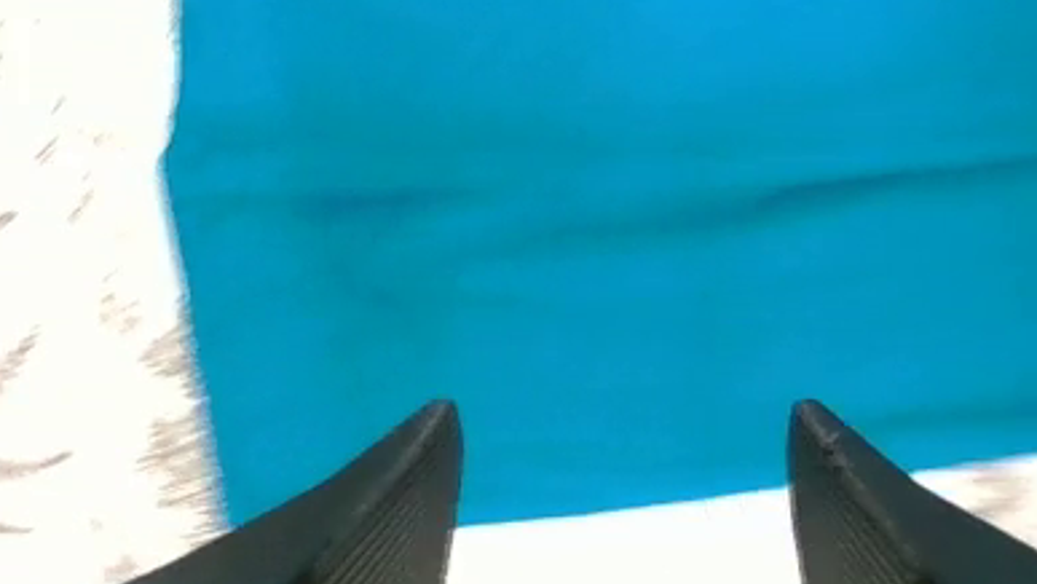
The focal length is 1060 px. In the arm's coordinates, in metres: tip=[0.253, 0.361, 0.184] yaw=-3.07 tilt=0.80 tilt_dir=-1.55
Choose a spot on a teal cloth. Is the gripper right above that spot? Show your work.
Teal cloth: pixel (990, 103)
Where the gripper would land: (601, 312)
Error right in the image ≈ 0.112 m
Error up in the image ≈ 0.061 m
Image right, in the arm's axes = (cos(yaw), sin(yaw)) = (cos(-3.07), sin(-3.07)) = (-0.997, -0.072)
Image up, in the arm's axes = (-sin(yaw), cos(yaw)) = (0.072, -0.997)
Move = error right · image right + error up · image up = 0.112 · (-0.997, -0.072) + 0.061 · (0.072, -0.997) = (-0.107, -0.069) m
Target = tip + move = (0.253, 0.361) + (-0.107, -0.069) = (0.146, 0.292) m
Length of the move = √((-0.107)² + (-0.069)²) = 0.127 m
Lined up (within 0.02 m)? 0.127 ≥ 0.02, so no
